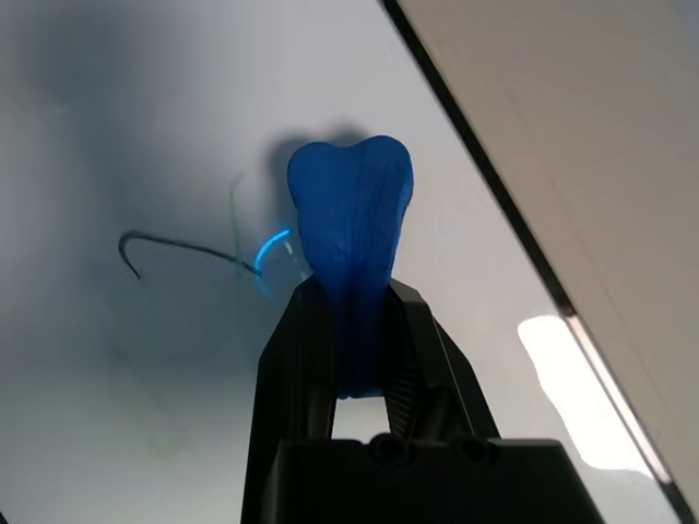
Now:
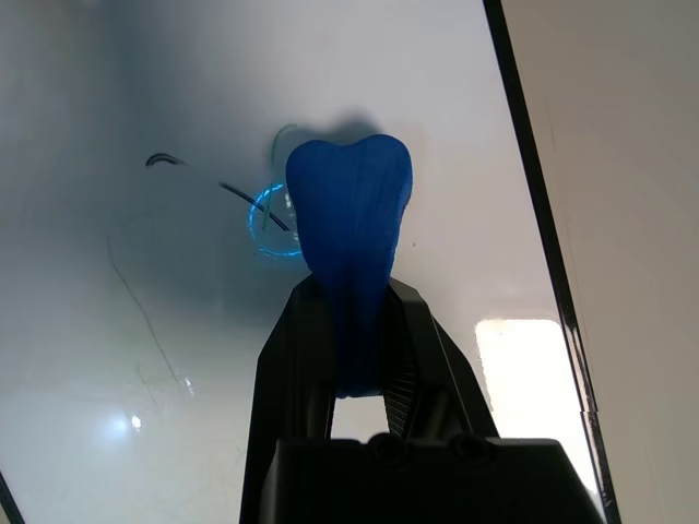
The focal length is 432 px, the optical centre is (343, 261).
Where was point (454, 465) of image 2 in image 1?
on the gripper
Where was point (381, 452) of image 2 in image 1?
on the gripper
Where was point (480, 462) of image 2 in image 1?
on the gripper
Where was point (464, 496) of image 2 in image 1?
on the gripper
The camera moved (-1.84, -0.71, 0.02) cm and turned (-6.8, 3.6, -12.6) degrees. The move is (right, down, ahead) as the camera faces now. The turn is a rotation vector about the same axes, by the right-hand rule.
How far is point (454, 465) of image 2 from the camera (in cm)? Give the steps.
Same point in image 1: it moves with the camera, so can't triangulate
Estimated depth ≈ 6.4 cm
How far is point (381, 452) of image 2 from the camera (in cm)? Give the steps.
Same point in image 1: it moves with the camera, so can't triangulate
Estimated depth ≈ 6.4 cm
